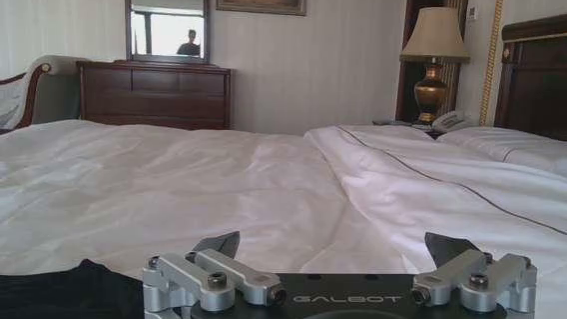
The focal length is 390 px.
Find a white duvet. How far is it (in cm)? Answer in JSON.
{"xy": [114, 196], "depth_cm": 79.2}
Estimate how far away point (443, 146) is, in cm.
109.4
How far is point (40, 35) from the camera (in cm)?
328.5
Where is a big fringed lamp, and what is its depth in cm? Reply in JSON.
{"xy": [435, 42], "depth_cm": 230.0}
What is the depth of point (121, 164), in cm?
102.1
